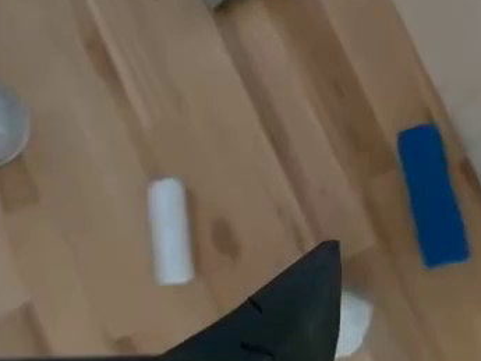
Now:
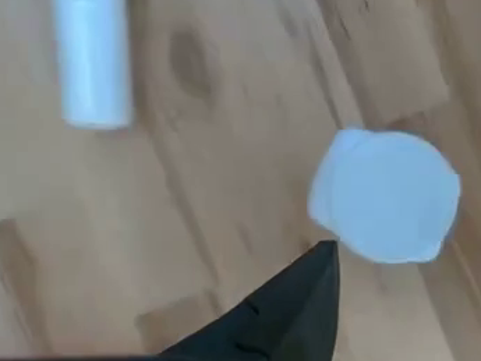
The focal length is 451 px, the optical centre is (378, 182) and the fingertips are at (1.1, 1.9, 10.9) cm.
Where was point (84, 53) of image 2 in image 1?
[167, 245]
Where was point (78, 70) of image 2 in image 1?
[165, 255]
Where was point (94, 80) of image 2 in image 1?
[173, 259]
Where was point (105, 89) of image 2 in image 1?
[178, 262]
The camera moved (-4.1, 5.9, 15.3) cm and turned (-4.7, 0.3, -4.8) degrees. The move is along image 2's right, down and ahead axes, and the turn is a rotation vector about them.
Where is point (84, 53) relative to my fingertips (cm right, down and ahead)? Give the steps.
Match in image 1: (167, 245)
Lens distortion: small
Corrected for the turn = (167, 245) rotated by (4.7, -0.3, 4.8) degrees = (163, 190)
Shift in y = 190 - 53 = 137 px
Pixels from centre = 190 - 182 = 8 px
Depth = (focal length * move down - pixels from centre * move ahead) / shift = (451 * 5.9 - 8 * 15.3) / 137 = (2660.9 - 122.4) / 137 = 2538.5 / 137 = 18.5 cm
Right of the camera: about -12.2 cm
Down from the camera: about -5.4 cm
Offset = (right, down, depth) - fingertips = (-12.2, -5.4, 18.5) - (1.1, 1.9, 10.9) = (-13.3, -7.3, 7.6) cm
Would the fingertips close on that exact spot? no
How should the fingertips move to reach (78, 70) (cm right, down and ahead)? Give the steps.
Match in image 1: (165, 255)
Lens distortion: small
Corrected for the turn = (165, 255) rotated by (4.7, -0.3, 4.8) degrees = (160, 200)
Shift in y = 200 - 70 = 130 px
Pixels from centre = 200 - 182 = 18 px
Depth = (focal length * move down - pixels from centre * move ahead) / shift = (451 * 5.9 - 18 * 15.3) / 130 = (2660.9 - 275.4) / 130 = 2385.5 / 130 = 18.4 cm
Right of the camera = (x - centre x) * depth / focal length = (78 - 378) * 18.4 / 451 = -12.2 cm
Down from the camera = (y - centre y) * depth / focal length = (70 - 182) * 18.4 / 451 = -4.6 cm
Offset = (right, down, depth) - fingertips = (-12.2, -4.6, 18.4) - (1.1, 1.9, 10.9) = (-13.3, -6.5, 7.5) cm
Would the fingertips close on that exact spot? no
